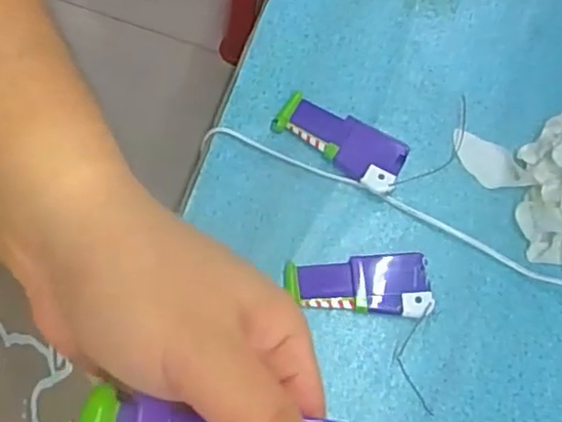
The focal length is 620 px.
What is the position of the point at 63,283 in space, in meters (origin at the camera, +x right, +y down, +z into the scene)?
(-0.064, 0.021, 0.185)

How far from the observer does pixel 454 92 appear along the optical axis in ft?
1.867

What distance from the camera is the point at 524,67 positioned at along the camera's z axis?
0.578 metres

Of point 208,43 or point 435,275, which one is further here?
point 208,43

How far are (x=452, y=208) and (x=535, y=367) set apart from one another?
147 millimetres

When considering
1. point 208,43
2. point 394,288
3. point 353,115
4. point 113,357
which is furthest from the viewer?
point 208,43

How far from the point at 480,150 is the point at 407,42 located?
0.408 ft

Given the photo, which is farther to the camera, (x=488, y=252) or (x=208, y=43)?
(x=208, y=43)

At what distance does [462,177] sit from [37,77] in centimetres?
41.2

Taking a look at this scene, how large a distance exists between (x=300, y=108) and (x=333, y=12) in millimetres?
110

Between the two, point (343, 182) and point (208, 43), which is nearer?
point (343, 182)

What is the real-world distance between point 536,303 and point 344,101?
0.242m

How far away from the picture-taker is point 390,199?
21.05 inches

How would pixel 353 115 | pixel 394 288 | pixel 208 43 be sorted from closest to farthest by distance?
1. pixel 394 288
2. pixel 353 115
3. pixel 208 43

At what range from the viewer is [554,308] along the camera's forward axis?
511mm

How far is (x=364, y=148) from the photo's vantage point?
1.764 feet

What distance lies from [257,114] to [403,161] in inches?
5.44

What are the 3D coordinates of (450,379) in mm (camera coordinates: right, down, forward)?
(137, 136, 498)

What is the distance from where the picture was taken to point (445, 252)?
1.724 ft

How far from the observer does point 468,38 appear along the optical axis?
0.585 m

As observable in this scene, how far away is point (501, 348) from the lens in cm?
50.6

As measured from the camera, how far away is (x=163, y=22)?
4.723 feet

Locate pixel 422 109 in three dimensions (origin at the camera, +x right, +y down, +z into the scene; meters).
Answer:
(0.129, -0.093, 0.566)
